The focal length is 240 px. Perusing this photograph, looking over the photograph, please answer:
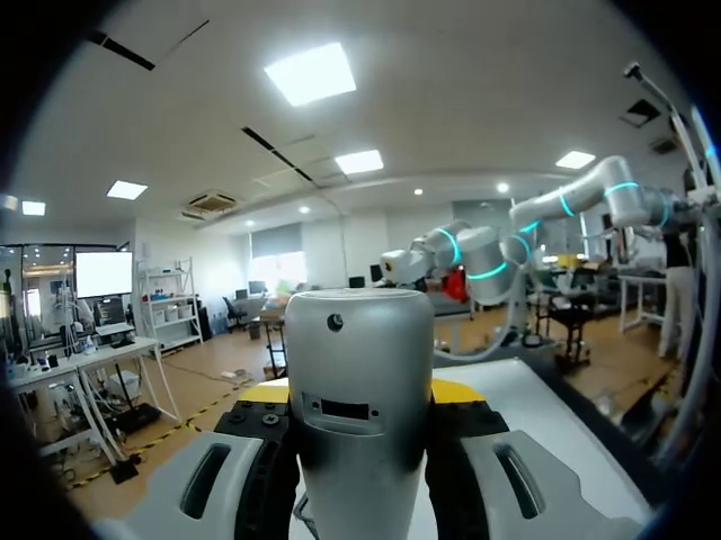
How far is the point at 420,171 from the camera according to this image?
363.0 cm

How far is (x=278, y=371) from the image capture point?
7.568 ft

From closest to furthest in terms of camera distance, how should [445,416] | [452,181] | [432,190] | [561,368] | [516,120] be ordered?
[445,416], [561,368], [516,120], [452,181], [432,190]

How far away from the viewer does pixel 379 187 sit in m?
3.94

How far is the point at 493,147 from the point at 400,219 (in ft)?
8.95

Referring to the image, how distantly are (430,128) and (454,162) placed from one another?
1.15 meters

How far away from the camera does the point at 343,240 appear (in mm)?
5257

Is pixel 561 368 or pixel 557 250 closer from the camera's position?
pixel 561 368

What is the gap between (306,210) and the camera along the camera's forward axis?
15.536 ft

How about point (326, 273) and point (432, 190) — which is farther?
point (326, 273)

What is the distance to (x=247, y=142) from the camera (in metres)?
2.07

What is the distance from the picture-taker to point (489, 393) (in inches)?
18.23

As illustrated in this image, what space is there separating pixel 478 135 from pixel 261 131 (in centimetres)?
255.7

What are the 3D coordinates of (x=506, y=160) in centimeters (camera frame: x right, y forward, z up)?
(226.0, 301.7, 190.8)

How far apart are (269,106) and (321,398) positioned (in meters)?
2.35

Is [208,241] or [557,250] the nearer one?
[557,250]

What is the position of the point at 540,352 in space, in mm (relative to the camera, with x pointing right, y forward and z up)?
(1475, 1558, -630)

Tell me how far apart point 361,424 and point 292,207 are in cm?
474.1

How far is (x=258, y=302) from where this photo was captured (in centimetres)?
529.4

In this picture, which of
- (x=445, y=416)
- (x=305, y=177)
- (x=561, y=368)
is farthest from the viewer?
(x=305, y=177)

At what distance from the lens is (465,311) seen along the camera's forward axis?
4.994 ft

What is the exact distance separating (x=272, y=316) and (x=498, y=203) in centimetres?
518.5

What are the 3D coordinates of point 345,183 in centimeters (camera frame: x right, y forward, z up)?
(-35.2, 382.9, 161.0)
